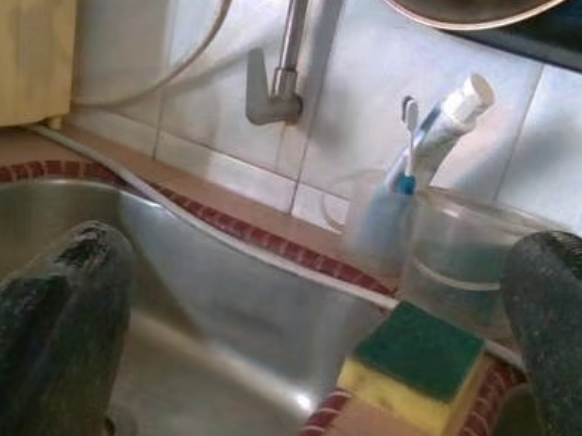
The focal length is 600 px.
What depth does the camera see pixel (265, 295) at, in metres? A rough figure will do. Estimated at 0.57 m.
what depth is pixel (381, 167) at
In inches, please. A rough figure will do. That's 23 in.
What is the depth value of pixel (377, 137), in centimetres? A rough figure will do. Around 58 cm.
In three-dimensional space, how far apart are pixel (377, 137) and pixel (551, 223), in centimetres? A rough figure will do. Best guess: 17 cm.
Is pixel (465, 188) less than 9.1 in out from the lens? No.
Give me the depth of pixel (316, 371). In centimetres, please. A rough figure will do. About 55 cm.
